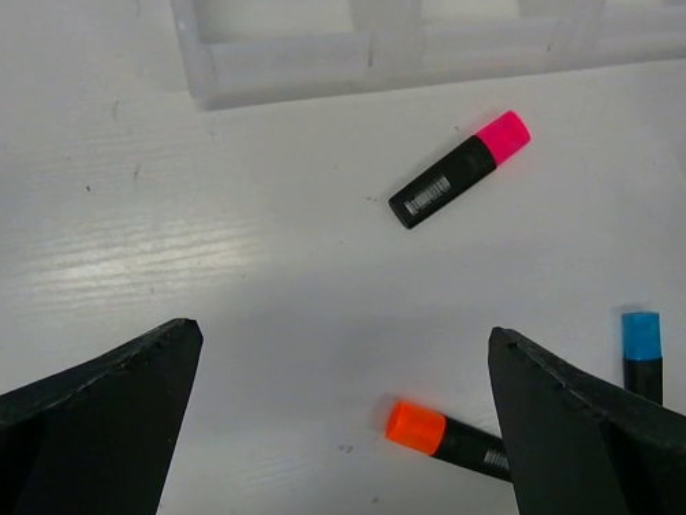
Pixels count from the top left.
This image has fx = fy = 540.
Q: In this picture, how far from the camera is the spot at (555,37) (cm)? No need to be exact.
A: 33 cm
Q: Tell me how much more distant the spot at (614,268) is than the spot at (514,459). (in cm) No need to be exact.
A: 26 cm
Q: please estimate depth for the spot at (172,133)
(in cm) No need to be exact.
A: 33 cm
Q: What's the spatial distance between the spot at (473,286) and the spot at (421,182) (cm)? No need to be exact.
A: 8 cm
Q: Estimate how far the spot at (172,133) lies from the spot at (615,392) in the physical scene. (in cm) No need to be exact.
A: 29 cm
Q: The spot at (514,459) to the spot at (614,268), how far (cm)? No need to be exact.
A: 30 cm
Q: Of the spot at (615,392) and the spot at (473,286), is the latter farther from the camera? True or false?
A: true
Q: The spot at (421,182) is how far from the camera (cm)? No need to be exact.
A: 34 cm
